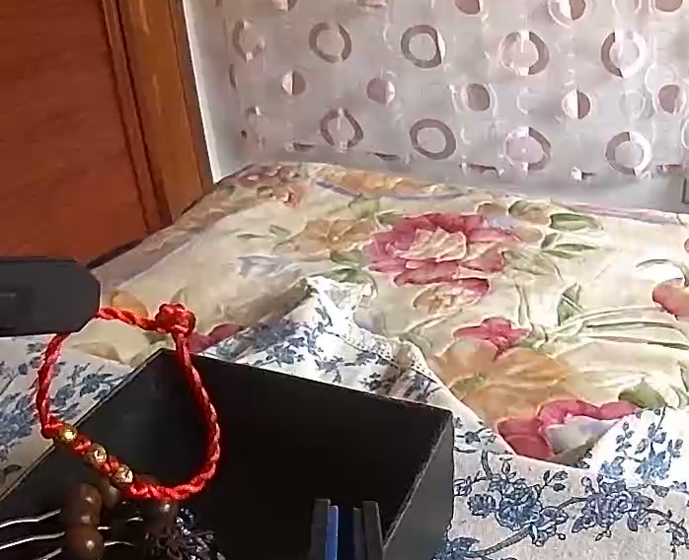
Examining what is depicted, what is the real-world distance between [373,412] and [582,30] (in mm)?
1829

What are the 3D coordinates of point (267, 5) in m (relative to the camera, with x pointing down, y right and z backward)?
(-0.994, -0.272, -2.016)

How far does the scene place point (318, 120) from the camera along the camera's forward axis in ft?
7.084

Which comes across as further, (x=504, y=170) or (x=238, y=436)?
(x=504, y=170)

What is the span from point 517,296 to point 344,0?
1.420m

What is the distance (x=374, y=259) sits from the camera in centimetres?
108.8

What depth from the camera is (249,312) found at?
3.140ft

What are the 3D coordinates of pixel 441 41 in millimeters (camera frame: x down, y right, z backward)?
(-782, 310, -1857)

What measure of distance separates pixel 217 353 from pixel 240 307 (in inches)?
6.78

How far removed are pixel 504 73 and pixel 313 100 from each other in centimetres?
68.4

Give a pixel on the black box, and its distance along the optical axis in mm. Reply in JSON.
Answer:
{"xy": [347, 437], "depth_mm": 207}

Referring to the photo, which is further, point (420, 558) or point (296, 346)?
point (296, 346)

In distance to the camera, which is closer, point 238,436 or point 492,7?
point 238,436

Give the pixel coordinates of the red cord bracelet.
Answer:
[128,417]

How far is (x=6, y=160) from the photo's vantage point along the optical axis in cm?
98.3

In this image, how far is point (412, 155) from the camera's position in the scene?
2082 mm

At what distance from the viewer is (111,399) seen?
0.221 m

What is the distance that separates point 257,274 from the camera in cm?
105.9

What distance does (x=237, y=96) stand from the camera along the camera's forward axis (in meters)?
2.231
